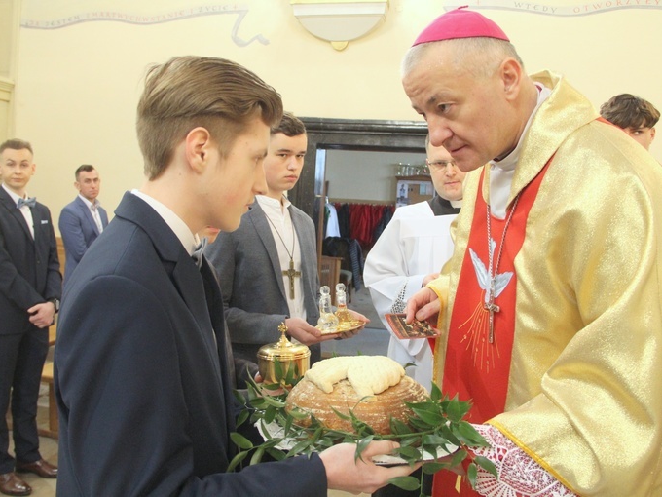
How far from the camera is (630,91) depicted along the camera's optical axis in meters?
5.63

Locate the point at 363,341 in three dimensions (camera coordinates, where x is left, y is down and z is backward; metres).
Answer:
(-0.44, 1.26, -8.56)

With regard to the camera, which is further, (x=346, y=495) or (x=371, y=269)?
(x=346, y=495)

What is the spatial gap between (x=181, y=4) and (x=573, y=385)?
6.33m

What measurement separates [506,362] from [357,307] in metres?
9.01

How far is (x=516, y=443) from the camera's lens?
4.45ft

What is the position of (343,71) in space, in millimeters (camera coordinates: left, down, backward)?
(-120, -1748, -6262)

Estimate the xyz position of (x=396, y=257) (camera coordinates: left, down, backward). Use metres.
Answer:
(-0.36, 0.05, -3.51)

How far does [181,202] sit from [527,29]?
538cm

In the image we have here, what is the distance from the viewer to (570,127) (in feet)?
5.42

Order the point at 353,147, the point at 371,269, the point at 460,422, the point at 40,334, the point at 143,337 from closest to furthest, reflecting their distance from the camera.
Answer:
the point at 143,337
the point at 460,422
the point at 371,269
the point at 40,334
the point at 353,147

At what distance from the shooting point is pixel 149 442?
1.05 meters

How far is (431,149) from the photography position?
10.7ft

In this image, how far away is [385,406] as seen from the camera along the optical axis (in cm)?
127

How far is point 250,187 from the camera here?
51.6 inches

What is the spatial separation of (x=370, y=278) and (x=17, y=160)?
263 cm

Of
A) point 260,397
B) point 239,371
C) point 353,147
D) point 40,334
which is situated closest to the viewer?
point 260,397

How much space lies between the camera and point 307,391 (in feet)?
4.40

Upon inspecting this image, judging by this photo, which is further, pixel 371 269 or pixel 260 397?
pixel 371 269

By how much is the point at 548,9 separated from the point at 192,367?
223 inches

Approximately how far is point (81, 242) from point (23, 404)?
81.1 inches

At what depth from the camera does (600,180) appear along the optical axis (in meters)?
1.49

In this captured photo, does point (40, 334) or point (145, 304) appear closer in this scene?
point (145, 304)
